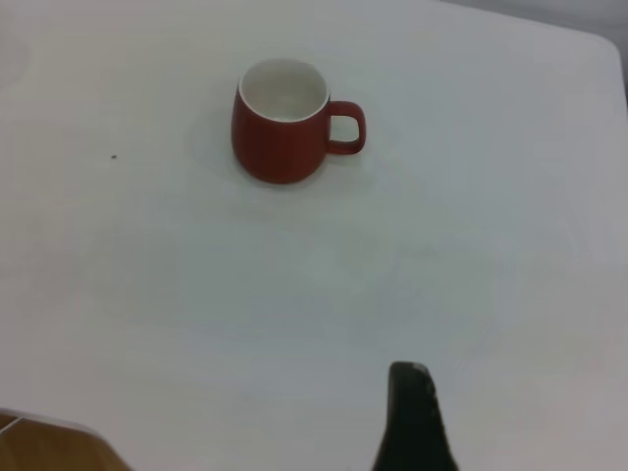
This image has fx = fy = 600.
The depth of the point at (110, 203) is 55 centimetres.
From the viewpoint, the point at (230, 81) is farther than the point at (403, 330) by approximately 14 centimetres.
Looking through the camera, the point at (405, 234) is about 55 centimetres away.
